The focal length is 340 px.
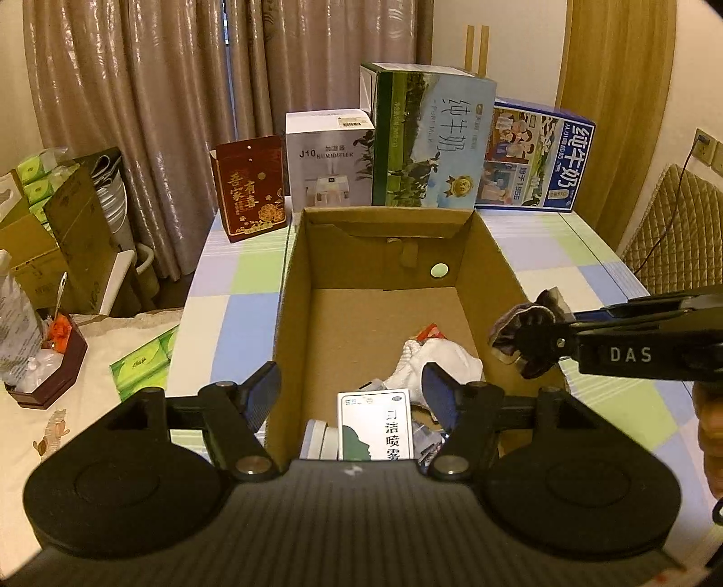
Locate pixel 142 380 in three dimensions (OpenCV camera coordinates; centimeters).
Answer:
(-40.1, 18.0, 53.4)

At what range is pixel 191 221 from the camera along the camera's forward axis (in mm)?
1488

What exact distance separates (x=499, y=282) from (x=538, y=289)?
0.665 ft

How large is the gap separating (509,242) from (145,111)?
1414 mm

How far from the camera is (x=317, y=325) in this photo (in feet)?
1.383

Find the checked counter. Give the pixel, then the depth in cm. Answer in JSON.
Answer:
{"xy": [586, 253], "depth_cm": 55.0}

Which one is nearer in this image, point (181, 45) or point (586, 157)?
point (586, 157)

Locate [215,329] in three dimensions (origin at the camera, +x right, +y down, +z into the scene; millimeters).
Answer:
(-180, 57, 414)

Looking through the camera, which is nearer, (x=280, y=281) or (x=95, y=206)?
(x=280, y=281)

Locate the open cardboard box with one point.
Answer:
[297, 290]

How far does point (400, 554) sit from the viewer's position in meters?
0.038

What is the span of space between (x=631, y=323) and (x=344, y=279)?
372mm

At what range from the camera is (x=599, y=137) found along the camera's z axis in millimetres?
645

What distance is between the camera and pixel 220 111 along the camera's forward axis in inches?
46.58

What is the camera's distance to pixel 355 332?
1.358ft

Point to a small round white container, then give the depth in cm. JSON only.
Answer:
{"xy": [317, 438], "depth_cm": 24.7}

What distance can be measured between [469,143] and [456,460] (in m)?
0.557

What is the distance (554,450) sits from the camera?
0.186ft

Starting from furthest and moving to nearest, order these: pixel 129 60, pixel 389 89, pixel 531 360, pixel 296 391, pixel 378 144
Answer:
pixel 129 60 → pixel 378 144 → pixel 389 89 → pixel 296 391 → pixel 531 360

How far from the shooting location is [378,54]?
1179mm
